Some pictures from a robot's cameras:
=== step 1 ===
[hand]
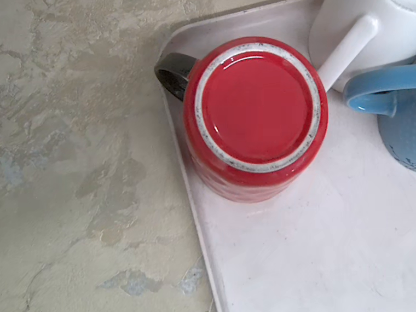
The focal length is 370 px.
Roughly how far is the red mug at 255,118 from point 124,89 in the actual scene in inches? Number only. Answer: 5.3
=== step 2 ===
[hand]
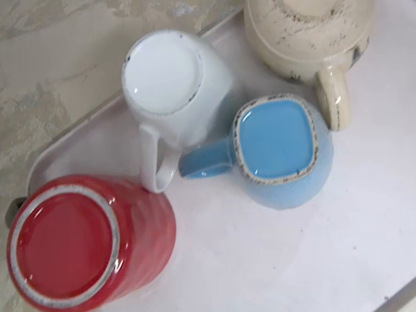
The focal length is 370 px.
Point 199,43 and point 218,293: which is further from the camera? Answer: point 218,293
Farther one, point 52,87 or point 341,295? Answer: point 52,87
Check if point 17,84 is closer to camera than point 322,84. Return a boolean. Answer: false
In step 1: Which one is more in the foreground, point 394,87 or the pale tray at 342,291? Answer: point 394,87
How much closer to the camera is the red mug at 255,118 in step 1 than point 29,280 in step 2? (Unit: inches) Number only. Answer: 2.8
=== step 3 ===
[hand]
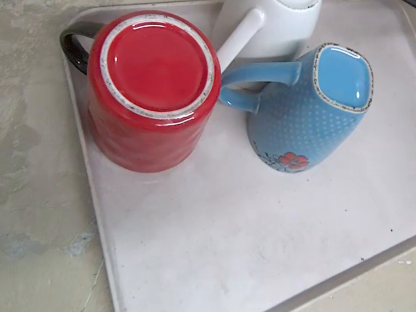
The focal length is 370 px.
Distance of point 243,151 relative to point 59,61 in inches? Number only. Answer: 6.2
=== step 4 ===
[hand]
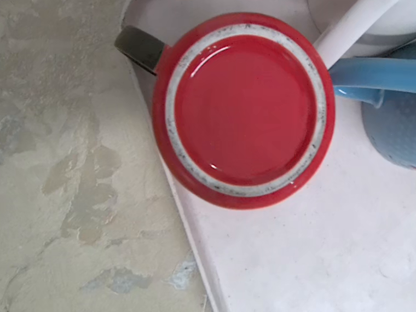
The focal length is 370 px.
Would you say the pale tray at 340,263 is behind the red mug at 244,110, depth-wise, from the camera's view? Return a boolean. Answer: true
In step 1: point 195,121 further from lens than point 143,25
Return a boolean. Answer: false
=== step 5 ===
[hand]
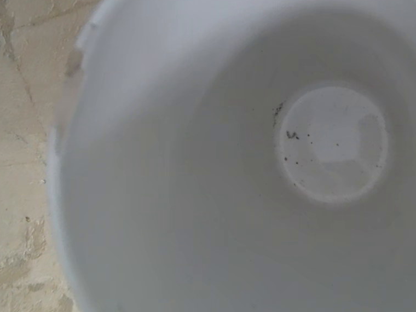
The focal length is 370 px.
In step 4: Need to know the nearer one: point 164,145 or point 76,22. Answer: point 164,145
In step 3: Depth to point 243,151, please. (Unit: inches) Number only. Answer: 12.4
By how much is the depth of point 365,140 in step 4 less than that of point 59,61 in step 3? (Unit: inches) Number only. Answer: 3.0
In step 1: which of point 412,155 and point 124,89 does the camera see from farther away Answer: point 124,89
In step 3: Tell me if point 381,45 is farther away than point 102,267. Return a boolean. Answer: true
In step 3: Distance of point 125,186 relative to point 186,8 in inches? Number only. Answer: 6.1
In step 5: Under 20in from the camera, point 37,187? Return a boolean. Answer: true
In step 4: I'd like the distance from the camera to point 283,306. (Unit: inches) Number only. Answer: 9.8
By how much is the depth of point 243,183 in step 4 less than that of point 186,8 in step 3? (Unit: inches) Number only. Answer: 7.0
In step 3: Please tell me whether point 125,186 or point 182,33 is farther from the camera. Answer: point 125,186
